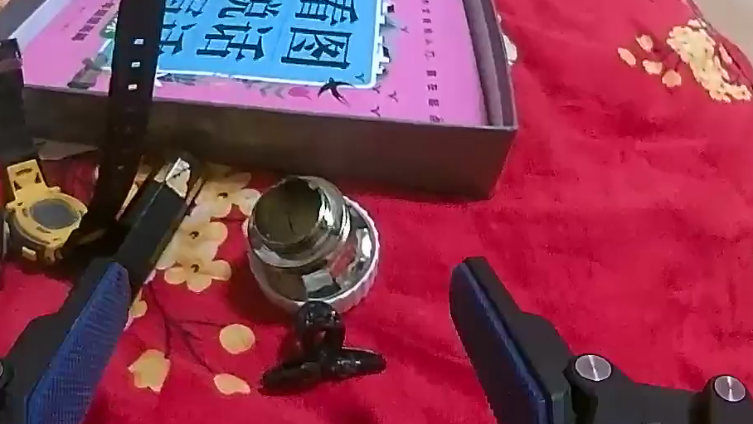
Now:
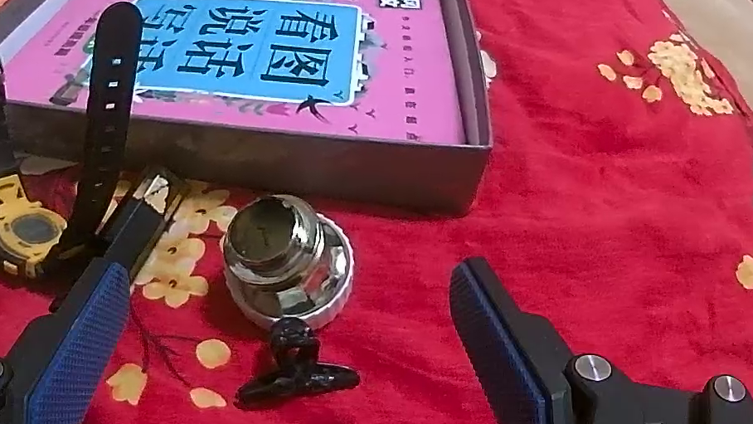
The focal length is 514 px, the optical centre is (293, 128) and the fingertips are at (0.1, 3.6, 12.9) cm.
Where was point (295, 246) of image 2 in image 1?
[321, 228]
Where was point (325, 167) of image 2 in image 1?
[348, 149]
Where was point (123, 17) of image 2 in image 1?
out of view
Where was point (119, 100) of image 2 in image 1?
[141, 81]
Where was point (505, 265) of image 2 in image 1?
[527, 247]
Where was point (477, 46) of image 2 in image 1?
[498, 28]
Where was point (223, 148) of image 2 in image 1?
[244, 131]
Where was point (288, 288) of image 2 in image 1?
[313, 271]
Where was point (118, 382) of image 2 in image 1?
[139, 369]
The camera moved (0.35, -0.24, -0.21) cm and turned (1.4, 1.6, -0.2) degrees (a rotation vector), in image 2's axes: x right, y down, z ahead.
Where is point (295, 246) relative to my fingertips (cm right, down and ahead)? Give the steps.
Same point in image 1: (321, 228)
Lens distortion: too large to triangulate
Depth ≈ 16.9 cm
Right of the camera = (x - centre x) · depth / focal length = (295 - 293) · 16.9 / 514 = 0.1 cm
Down from the camera = (y - centre y) · depth / focal length = (246 - 128) · 16.9 / 514 = 3.9 cm
From the fingertips = (right, down, depth) - fingertips = (0.1, 3.9, 16.9) - (0.1, 3.6, 12.9) = (0.0, 0.3, 4.0) cm
Would closing now pinch that exact spot? no
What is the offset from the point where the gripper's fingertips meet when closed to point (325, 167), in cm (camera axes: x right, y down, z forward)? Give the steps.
Same point in image 1: (348, 149)
Lens distortion: small
Without the rotation = (348, 149) rotated by (-1.4, -1.6, 0.2) degrees = (333, 162)
Disparity in x = 333 - 325 = 8 px, too small to triangulate
Depth ≈ 22.0 cm
Right of the camera = (x - centre x) · depth / focal length = (325 - 293) · 22.0 / 514 = 1.4 cm
Down from the camera = (y - centre y) · depth / focal length = (167 - 128) · 22.0 / 514 = 1.7 cm
From the fingertips = (right, down, depth) - fingertips = (1.4, 1.7, 22.0) - (0.1, 3.6, 12.9) = (1.3, -1.9, 9.1) cm
Would closing now pinch that exact spot? no
